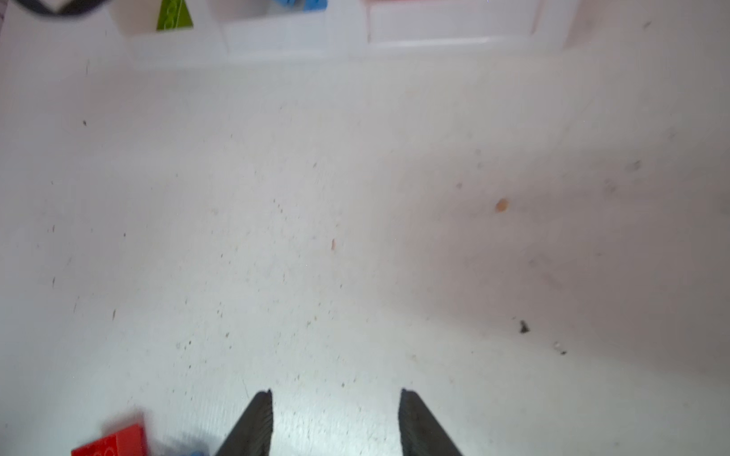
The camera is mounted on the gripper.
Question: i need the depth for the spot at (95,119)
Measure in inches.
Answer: 13.3 inches

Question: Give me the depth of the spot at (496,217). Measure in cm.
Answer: 19.0 centimetres

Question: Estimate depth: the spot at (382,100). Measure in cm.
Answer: 22.6 centimetres

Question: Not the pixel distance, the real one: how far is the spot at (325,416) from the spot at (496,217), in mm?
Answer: 163 millimetres

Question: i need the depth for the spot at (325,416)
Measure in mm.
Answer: 198 millimetres

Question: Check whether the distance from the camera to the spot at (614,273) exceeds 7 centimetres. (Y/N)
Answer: Y

